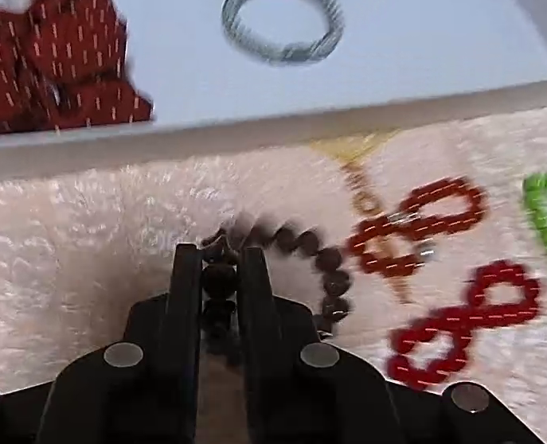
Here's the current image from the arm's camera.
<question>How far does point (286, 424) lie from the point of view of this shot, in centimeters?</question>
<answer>7.0 cm</answer>
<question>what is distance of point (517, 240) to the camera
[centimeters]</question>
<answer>20.0 cm</answer>
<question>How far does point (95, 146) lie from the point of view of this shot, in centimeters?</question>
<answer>15.9 cm</answer>
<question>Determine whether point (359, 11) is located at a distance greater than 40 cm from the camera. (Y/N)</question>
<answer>N</answer>
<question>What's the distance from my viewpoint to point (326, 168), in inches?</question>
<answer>7.8 in</answer>
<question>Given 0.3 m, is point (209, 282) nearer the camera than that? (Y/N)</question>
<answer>Y</answer>
